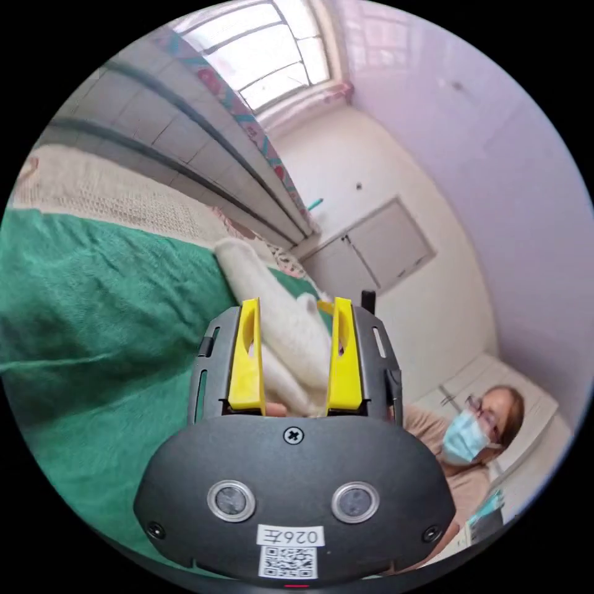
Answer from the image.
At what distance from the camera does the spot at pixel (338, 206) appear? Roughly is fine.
2.5 m
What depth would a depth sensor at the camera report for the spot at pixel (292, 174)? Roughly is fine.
2.5 m
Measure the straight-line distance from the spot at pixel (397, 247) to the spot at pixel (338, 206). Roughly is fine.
1.2 m
